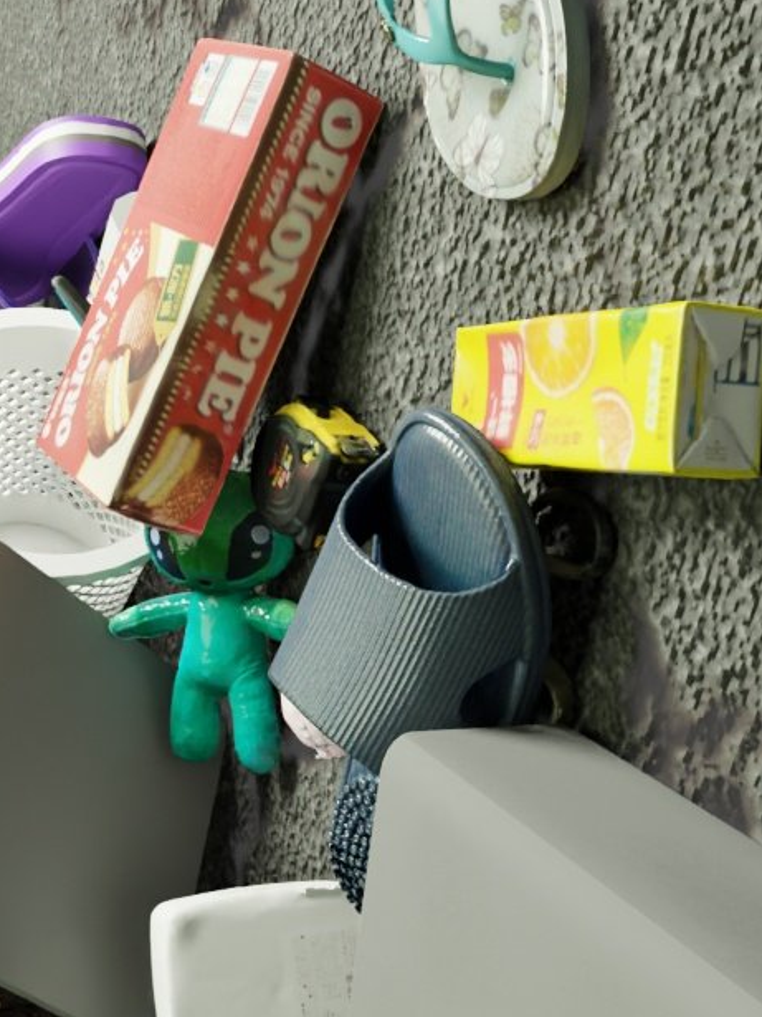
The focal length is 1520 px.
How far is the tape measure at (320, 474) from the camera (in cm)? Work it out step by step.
Edge pixels: (344, 409), (266, 525)
True size across the view ≈ 7.0 cm
Size in pixels = √((344 − 266)² + (525 − 409)²) = 140 px
Distance from the camera = focal length × true size / size in pixels = 1520 × 7.0 / 140 = 76.0 cm
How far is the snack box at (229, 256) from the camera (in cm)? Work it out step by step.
Edge pixels: (301, 55), (106, 508)
True size across the view ≈ 25.4 cm
Size in pixels = √((301 − 106)² + (508 − 55)²) = 493 px
Distance from the camera = focal length × true size / size in pixels = 1520 × 25.4 / 493 = 78.3 cm
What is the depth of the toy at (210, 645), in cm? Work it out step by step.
Edge pixels: (231, 471), (198, 762)
True size across the view ≈ 16.1 cm
Size in pixels = √((231 − 198)² + (762 − 471)²) = 293 px
Distance from the camera = focal length × true size / size in pixels = 1520 × 16.1 / 293 = 83.5 cm
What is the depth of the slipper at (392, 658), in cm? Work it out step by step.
Edge pixels: (360, 475), (357, 907)
True size across the view ≈ 18.0 cm
Size in pixels = √((360 − 357)² + (907 − 475)²) = 432 px
Distance from the camera = focal length × true size / size in pixels = 1520 × 18.0 / 432 = 63.3 cm
